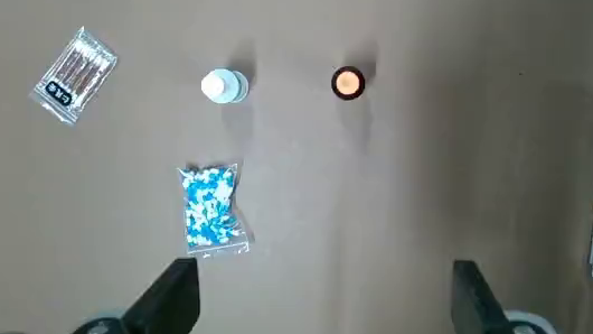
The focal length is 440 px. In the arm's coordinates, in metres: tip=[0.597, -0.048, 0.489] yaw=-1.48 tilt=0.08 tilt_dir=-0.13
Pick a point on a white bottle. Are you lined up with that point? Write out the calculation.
White bottle: at (223, 85)
Spot straight below the gripper: (345, 143)
Gap right in the picture ≈ -0.153 m
Gap up in the picture ≈ 0.083 m
Picture right, in the arm's axes = (cos(yaw), sin(yaw)) = (cos(-1.48), sin(-1.48)) = (0.091, -0.996)
Picture up, in the arm's axes = (-sin(yaw), cos(yaw)) = (0.996, 0.091)
Move = gap right · picture right + gap up · picture up = -0.153 · (0.091, -0.996) + 0.083 · (0.996, 0.091) = (0.069, 0.160) m
Goal = tip + move = (0.597, -0.048) + (0.069, 0.160) = (0.666, 0.112) m
Length of the move = √(0.069² + 0.160²) = 0.174 m
Lined up (within 0.02 m)? 0.174 ≥ 0.02, so no
